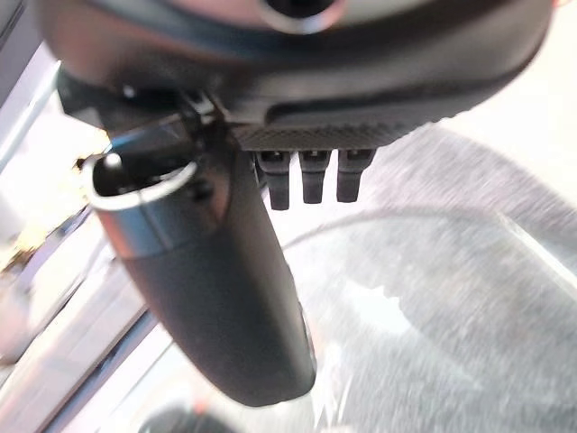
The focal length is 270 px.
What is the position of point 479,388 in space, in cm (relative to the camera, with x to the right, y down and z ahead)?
(9.5, 8.0, 13.3)

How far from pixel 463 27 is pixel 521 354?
0.517ft

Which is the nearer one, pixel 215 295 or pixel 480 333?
pixel 215 295

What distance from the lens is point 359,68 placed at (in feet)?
0.142

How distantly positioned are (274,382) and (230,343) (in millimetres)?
24

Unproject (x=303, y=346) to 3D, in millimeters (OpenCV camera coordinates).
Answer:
(5, 39, 87)

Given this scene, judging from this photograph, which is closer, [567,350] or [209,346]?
[209,346]

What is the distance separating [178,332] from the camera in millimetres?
65

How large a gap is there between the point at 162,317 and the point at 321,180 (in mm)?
110

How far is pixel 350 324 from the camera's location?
0.638 ft

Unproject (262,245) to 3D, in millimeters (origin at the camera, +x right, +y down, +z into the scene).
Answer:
(-6, 5, 66)

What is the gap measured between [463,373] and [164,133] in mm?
173

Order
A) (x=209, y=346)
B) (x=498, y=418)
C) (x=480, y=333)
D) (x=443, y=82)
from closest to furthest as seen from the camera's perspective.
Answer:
(x=443, y=82) → (x=209, y=346) → (x=498, y=418) → (x=480, y=333)

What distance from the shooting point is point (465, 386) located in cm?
13.6

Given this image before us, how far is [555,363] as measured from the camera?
0.122 meters

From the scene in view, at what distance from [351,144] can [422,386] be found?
14.5cm

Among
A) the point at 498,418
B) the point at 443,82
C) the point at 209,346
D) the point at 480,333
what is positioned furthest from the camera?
the point at 480,333

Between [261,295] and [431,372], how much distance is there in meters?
0.136

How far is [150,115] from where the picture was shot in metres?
0.049

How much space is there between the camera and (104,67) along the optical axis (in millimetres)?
45

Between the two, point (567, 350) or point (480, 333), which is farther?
point (480, 333)

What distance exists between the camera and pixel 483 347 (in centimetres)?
14.3

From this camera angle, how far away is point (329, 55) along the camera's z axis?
4.2 centimetres
